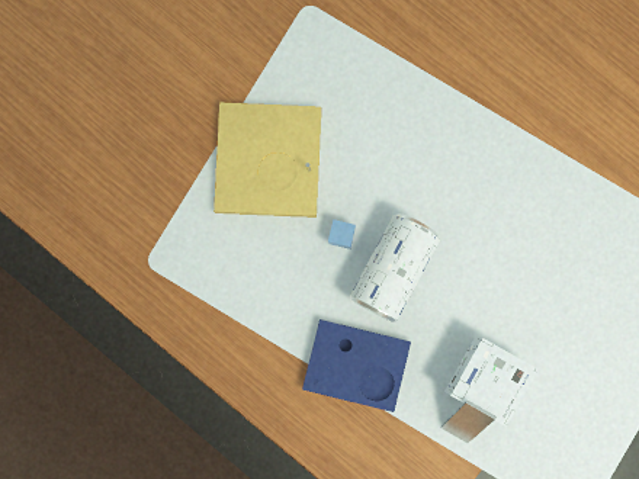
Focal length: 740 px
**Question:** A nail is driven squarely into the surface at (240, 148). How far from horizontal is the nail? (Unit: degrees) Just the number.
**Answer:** 90

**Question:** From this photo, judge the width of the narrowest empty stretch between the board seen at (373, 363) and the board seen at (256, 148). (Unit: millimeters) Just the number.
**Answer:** 131

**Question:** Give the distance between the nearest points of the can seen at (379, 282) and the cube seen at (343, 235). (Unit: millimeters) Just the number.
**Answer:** 29

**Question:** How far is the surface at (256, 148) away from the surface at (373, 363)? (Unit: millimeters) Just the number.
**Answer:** 312

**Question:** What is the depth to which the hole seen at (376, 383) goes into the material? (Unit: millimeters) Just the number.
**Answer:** 8

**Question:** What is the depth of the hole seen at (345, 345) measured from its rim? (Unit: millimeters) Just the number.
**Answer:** 14

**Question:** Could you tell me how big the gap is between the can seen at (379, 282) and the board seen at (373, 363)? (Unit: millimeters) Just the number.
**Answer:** 19

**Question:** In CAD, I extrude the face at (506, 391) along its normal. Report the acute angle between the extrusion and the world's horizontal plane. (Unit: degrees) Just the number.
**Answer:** 90

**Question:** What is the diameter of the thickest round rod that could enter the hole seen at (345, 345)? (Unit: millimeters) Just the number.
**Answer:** 16

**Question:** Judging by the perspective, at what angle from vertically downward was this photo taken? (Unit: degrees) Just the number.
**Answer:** 8

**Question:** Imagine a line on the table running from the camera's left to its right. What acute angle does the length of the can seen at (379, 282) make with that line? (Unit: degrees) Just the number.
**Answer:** 61

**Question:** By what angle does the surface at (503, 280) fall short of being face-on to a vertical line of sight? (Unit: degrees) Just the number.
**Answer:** 0

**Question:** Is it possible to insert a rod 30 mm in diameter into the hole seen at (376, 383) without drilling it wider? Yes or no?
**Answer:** Yes

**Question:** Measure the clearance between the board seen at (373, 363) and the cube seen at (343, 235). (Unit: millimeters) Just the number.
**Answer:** 97

